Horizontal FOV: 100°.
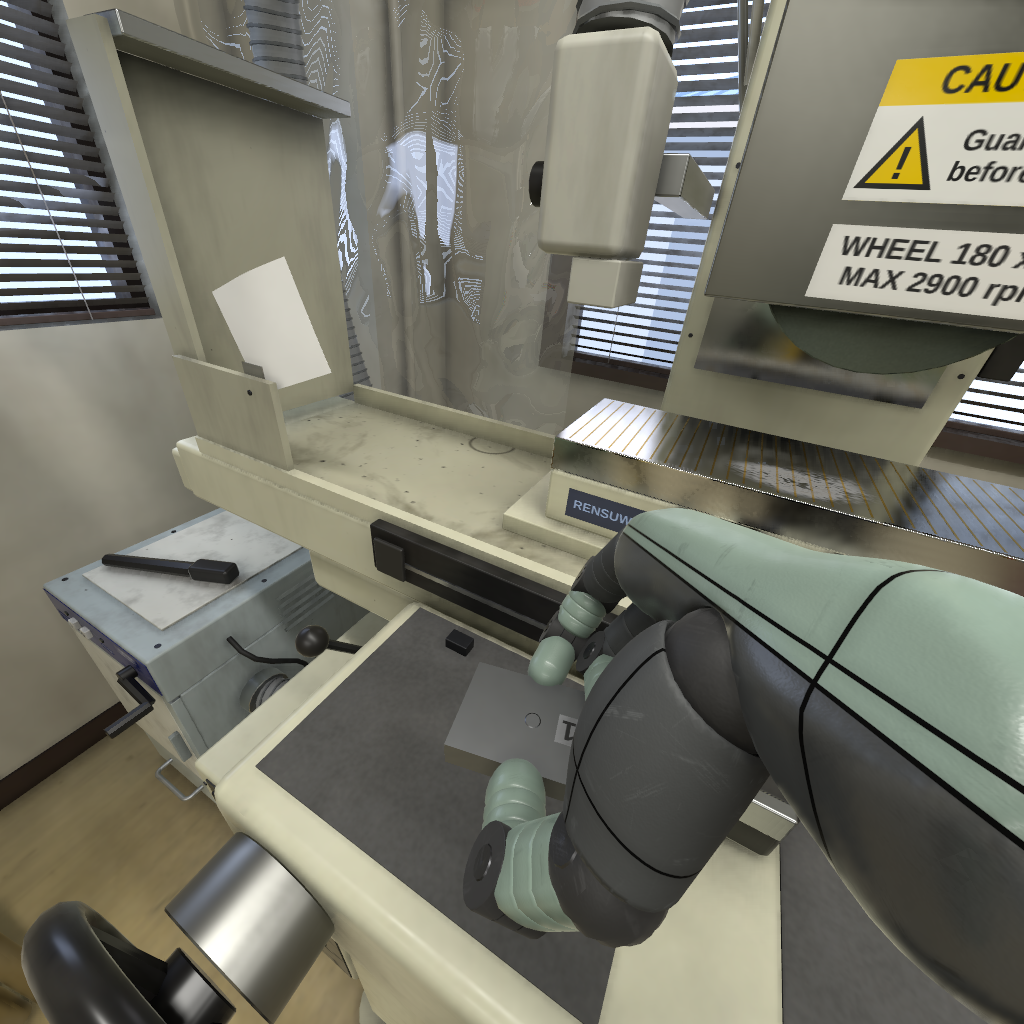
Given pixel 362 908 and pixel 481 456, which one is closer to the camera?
pixel 362 908

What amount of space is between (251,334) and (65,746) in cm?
132.7

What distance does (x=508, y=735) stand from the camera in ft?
0.547

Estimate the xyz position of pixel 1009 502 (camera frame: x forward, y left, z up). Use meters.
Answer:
(0.337, -0.394, 0.008)

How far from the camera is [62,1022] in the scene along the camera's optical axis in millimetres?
171

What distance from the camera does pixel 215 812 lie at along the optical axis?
3.346ft

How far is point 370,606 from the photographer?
522mm

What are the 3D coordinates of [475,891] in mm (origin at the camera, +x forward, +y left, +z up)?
(119, 10, -106)

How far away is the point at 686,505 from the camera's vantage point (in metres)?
0.352

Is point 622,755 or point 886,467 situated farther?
point 886,467

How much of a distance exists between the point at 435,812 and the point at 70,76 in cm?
135.8

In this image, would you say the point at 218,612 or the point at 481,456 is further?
the point at 218,612

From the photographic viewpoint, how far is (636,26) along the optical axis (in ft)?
0.938

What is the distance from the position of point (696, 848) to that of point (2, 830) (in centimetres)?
161.0

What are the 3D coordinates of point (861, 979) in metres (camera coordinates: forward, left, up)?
(0.221, -0.182, -0.243)

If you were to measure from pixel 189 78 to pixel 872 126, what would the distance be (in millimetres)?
585

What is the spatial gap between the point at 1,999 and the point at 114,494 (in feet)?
2.962

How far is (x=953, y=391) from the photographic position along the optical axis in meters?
0.480

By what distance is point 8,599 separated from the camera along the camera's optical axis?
894 mm

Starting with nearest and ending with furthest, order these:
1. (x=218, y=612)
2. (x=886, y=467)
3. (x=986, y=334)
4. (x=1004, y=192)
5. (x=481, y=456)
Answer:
(x=1004, y=192) < (x=986, y=334) < (x=886, y=467) < (x=481, y=456) < (x=218, y=612)

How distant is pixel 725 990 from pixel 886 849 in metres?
0.267

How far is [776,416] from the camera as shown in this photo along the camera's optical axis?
571 mm

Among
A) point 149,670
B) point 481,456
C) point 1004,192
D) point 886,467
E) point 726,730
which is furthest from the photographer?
point 149,670
